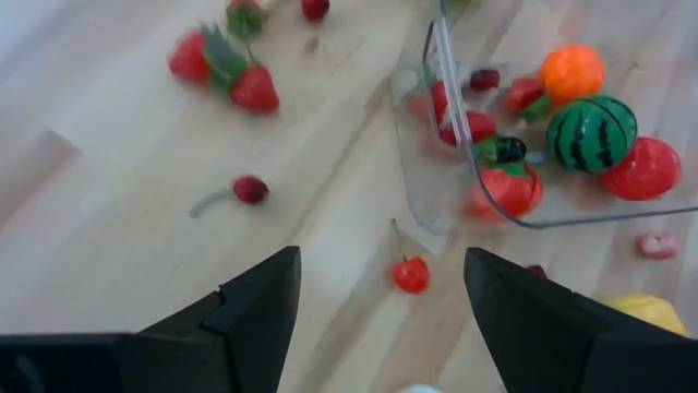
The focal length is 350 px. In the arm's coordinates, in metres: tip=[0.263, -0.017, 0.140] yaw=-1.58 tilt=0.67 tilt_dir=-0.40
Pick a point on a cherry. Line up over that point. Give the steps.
Cherry: pixel (412, 273)
Going straight down, the gripper lands at: (307, 280)
Gap right in the picture ≈ 0.069 m
Gap up in the picture ≈ 0.005 m
Picture right, in the arm's axes = (cos(yaw), sin(yaw)) = (cos(-1.58), sin(-1.58)) = (-0.009, -1.000)
Picture up, in the arm's axes = (-sin(yaw), cos(yaw)) = (1.000, -0.009)
Move = gap right × picture right + gap up × picture up = 0.069 × (-0.009, -1.000) + 0.005 × (1.000, -0.009) = (0.004, -0.069) m
New position = tip + move = (0.263, -0.017) + (0.004, -0.069) = (0.267, -0.086) m
Distance to move = √(0.004² + (-0.069)²) = 0.069 m
Lined up already (within 0.02 m)? 0.069 ≥ 0.02, so no
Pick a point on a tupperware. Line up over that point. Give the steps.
Tupperware: pixel (436, 207)
Going straight down, the gripper lands at: (307, 280)
Gap right in the picture ≈ 0.098 m
Gap up in the picture ≈ 0.055 m
Picture right, in the arm's axes = (cos(yaw), sin(yaw)) = (cos(-1.58), sin(-1.58)) = (-0.009, -1.000)
Picture up, in the arm's axes = (-sin(yaw), cos(yaw)) = (1.000, -0.009)
Move = gap right × picture right + gap up × picture up = 0.098 × (-0.009, -1.000) + 0.055 × (1.000, -0.009) = (0.054, -0.098) m
New position = tip + move = (0.263, -0.017) + (0.054, -0.098) = (0.317, -0.115) m
Distance to move = √(0.054² + (-0.098)²) = 0.112 m
Lined up already (within 0.02 m)? 0.112 ≥ 0.02, so no
